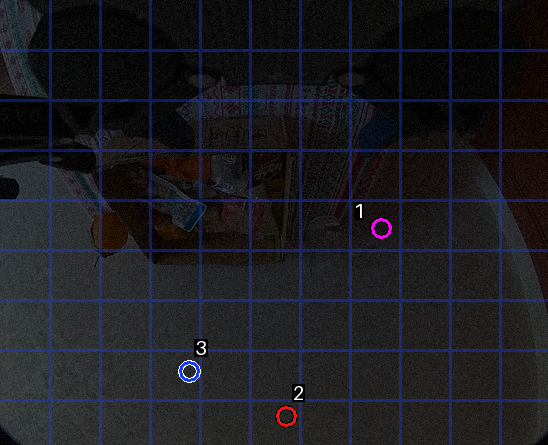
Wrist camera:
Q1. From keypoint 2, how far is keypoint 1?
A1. Straight-line distance, keypoint 2 to keypoint 1: 44.8 centimetres.

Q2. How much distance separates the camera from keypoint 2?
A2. From where the picture was taken, keypoint 2 is about 33.4 centimetres away.

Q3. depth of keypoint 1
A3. Relative to the camera, keypoint 1 sits at a depth of 56.3 centimetres.

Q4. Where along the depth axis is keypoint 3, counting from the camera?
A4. The distance between the lens and keypoint 3 is 37.0 centimetres.

